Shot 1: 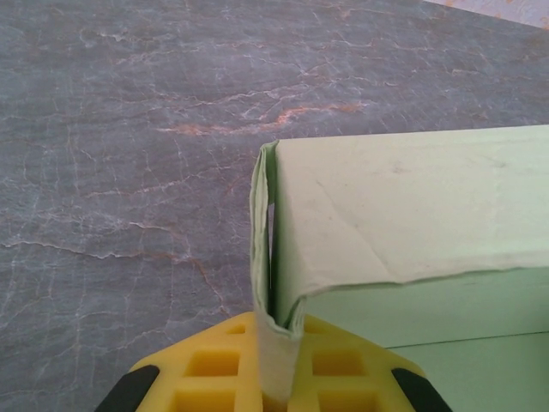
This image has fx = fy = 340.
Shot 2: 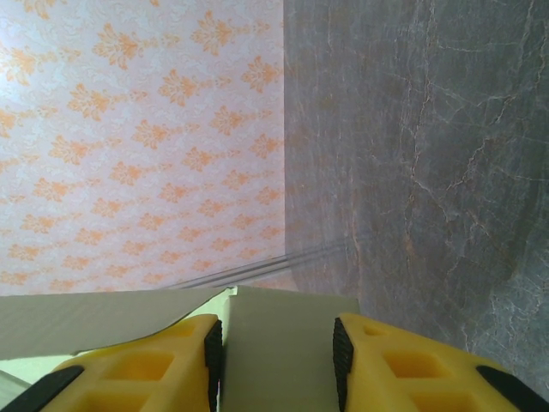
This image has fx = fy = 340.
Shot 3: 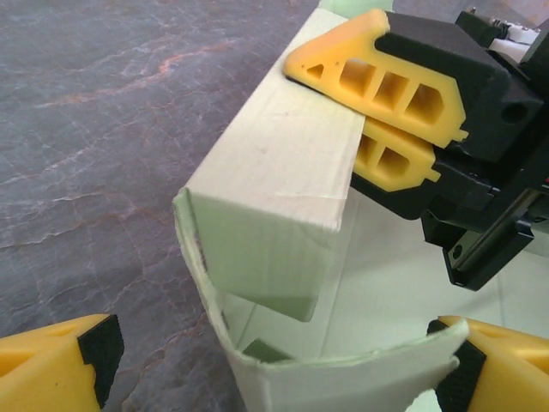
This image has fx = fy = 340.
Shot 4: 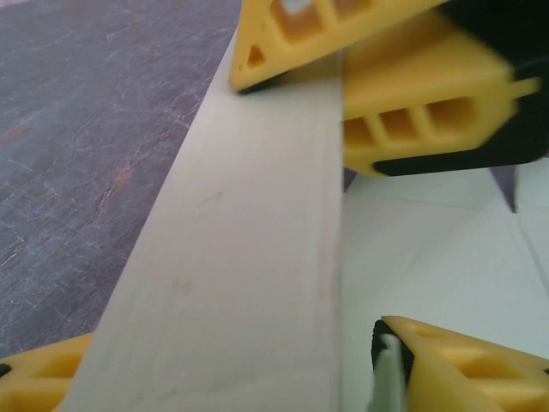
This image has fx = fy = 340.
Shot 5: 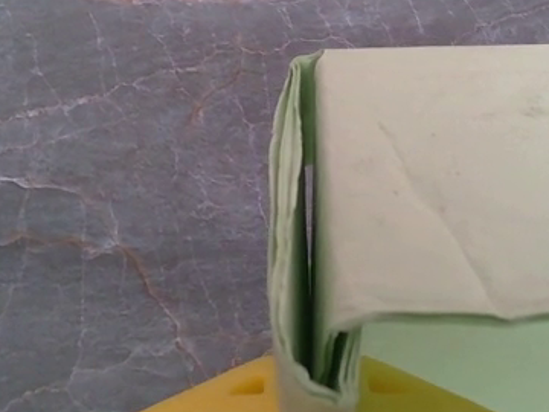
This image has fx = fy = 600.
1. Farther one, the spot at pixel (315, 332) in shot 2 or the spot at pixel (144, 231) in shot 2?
The spot at pixel (144, 231) in shot 2 lies farther out.
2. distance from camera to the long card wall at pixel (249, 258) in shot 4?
Its depth is about 5.9 cm.
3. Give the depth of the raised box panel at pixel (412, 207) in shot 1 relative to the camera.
Its depth is about 6.8 cm.
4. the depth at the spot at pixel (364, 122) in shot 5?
About 7.3 cm.
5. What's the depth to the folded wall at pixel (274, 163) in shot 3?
I'd say 8.3 cm.
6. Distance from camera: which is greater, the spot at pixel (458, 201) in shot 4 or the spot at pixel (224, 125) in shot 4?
The spot at pixel (458, 201) in shot 4 is the farther one.
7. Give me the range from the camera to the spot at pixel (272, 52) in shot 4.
Somewhere near 7.6 cm.
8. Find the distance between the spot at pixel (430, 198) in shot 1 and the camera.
7.0 cm or so.
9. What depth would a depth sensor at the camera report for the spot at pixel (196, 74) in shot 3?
Close to 27.5 cm.
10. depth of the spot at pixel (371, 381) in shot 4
I'd say 13.8 cm.
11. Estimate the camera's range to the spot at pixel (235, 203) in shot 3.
It's about 7.2 cm away.
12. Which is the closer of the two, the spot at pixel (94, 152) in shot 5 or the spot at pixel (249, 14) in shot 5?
Pretty sure it's the spot at pixel (94, 152) in shot 5.
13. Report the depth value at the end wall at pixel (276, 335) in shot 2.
That's 9.2 cm.
